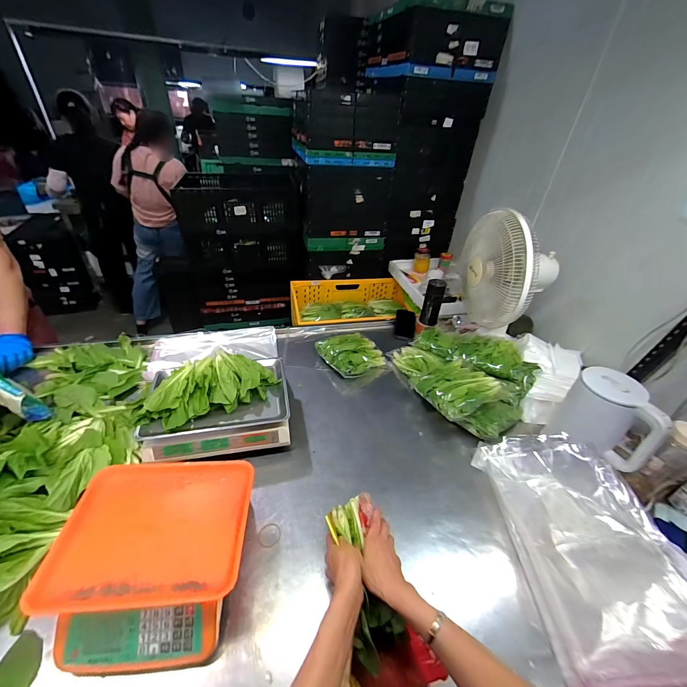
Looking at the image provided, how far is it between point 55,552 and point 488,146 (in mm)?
2047

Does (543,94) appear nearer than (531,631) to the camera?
No

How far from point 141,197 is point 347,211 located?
1544 mm

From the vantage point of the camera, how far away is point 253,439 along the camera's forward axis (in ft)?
2.53

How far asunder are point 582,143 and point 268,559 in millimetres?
1661

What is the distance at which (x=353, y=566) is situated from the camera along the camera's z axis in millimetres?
498

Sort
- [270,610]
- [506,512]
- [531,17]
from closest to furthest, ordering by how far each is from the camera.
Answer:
[270,610] → [506,512] → [531,17]

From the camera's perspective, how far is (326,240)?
5.390 ft

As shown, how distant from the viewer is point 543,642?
0.53 meters

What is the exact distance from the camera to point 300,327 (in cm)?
130.0

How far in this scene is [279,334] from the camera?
124.3cm

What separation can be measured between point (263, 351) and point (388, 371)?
46.0 centimetres

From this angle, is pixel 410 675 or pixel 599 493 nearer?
pixel 410 675

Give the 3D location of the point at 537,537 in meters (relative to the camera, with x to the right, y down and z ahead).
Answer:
(0.386, 0.385, 0.629)

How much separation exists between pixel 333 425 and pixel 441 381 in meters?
0.33

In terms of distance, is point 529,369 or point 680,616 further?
point 529,369

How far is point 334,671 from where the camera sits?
392 mm

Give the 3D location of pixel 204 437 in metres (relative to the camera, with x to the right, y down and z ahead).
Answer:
(-0.326, 0.220, 0.741)

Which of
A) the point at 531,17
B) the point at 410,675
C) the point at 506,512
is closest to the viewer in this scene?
the point at 410,675

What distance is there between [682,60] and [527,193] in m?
0.55

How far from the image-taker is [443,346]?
110.9 centimetres

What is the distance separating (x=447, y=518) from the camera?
70.2 centimetres

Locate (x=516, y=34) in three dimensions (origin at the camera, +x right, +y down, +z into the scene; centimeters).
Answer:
(73.1, -130.7, 133.7)
